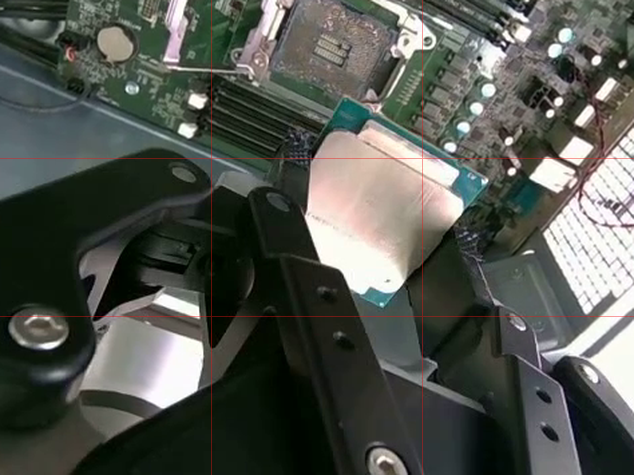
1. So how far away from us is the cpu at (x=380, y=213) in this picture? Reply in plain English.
The cpu at (x=380, y=213) lies at roughly 144 millimetres from the camera.
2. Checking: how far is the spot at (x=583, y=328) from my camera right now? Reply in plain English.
As far as I can tell, the spot at (x=583, y=328) is 251 millimetres from the camera.
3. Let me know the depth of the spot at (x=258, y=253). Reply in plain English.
The spot at (x=258, y=253) lies at roughly 96 millimetres from the camera.
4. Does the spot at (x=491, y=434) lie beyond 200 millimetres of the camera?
No
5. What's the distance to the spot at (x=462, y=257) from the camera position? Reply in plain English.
The depth of the spot at (x=462, y=257) is 137 millimetres.
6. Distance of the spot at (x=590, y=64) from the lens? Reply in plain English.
The spot at (x=590, y=64) has a depth from the camera of 302 millimetres.
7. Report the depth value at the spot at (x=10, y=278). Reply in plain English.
The spot at (x=10, y=278) sits 68 millimetres from the camera.
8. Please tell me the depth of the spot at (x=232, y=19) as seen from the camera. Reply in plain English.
Seen from the camera, the spot at (x=232, y=19) lies at a depth of 300 millimetres.
